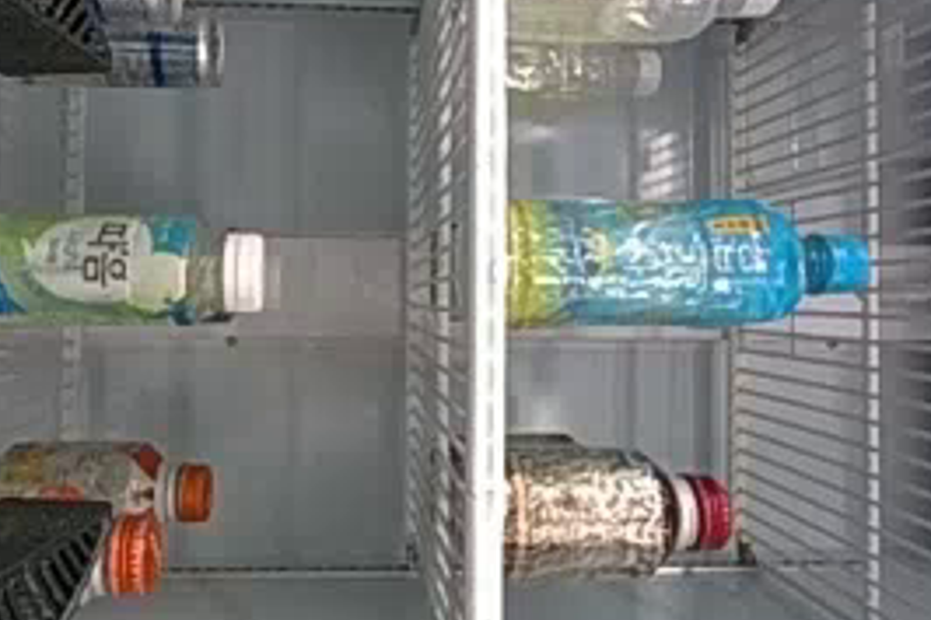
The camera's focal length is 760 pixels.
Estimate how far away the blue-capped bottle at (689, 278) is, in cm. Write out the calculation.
Real span ≈ 5.8 cm
Opposite edges: (689, 204), (689, 324)
Apparent span = 324 - 204 = 120 px
Distance = focal length * real span / apparent span = 760 * 5.8 / 120 = 36.7 cm
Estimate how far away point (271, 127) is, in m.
0.658
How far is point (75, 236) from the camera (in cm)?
35.9
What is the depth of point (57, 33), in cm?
14.8
